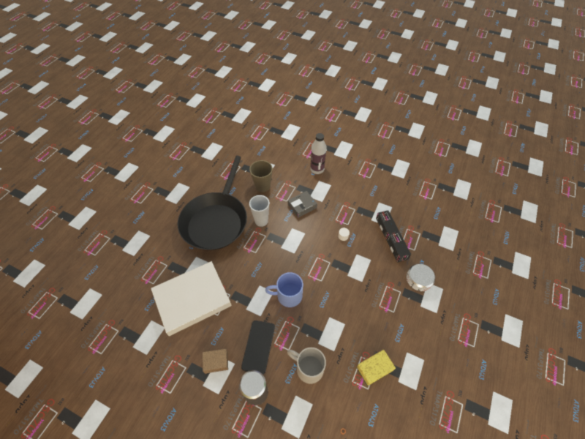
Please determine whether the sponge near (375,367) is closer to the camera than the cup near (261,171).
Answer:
Yes.
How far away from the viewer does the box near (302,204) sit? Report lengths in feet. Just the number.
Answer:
4.4
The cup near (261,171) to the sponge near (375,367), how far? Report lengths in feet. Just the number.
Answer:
2.6
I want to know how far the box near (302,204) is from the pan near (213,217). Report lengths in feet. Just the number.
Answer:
1.1
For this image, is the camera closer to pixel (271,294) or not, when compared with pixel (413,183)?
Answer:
Yes.
